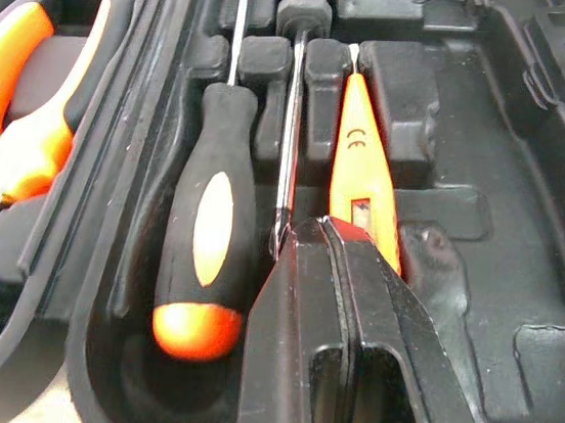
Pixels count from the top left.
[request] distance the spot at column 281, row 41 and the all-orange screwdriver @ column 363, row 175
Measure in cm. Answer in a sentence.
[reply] A straight line from the spot at column 281, row 41 to the all-orange screwdriver @ column 363, row 175 would be 6.0 cm long.
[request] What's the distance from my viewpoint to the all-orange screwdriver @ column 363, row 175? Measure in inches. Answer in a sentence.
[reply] The distance between the lens and the all-orange screwdriver @ column 363, row 175 is 4.3 in.
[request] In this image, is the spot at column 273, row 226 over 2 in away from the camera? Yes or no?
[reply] Yes
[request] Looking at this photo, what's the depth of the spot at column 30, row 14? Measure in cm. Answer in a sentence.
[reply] Seen from the camera, the spot at column 30, row 14 lies at a depth of 15.2 cm.
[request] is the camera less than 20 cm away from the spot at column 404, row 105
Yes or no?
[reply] Yes
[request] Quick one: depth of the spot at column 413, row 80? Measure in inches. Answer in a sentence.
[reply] The z-distance from the camera to the spot at column 413, row 80 is 4.9 in.
